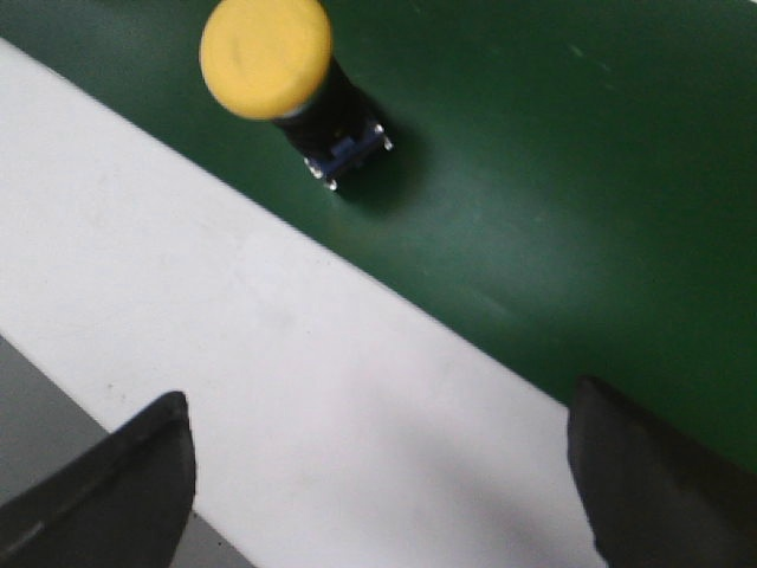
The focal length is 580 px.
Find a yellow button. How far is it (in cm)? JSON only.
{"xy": [264, 47], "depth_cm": 15.7}
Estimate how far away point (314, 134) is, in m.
0.20
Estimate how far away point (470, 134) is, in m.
0.22
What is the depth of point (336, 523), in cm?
25.5
